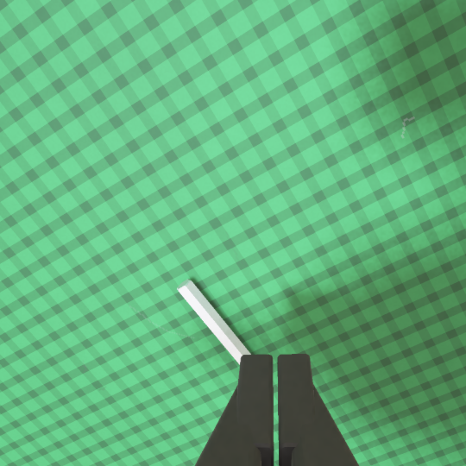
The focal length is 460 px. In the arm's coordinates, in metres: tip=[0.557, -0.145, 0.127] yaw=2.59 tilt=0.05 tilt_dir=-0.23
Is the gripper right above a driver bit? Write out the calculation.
Driver bit: pixel (212, 319)
Spot straight below the gripper: (280, 297)
Error right in the image ≈ -0.022 m
Error up in the image ≈ -0.006 m
Image right, in the arm's axes = (cos(yaw), sin(yaw)) = (cos(2.59), sin(2.59)) = (-0.852, 0.524)
Image up, in the arm's axes = (-sin(yaw), cos(yaw)) = (-0.524, -0.852)
Move = error right * image right + error up * image up = -0.022 * (-0.852, 0.524) + (-0.006) * (-0.524, -0.852) = (0.022, -0.006) m
Target = tip + move = (0.557, -0.145) + (0.022, -0.006) = (0.579, -0.151) m
Distance to move = sqrt(0.022^2 + (-0.006)^2) = 0.023 m
Lined up (within 0.02 m)? 0.023 >= 0.02, so no
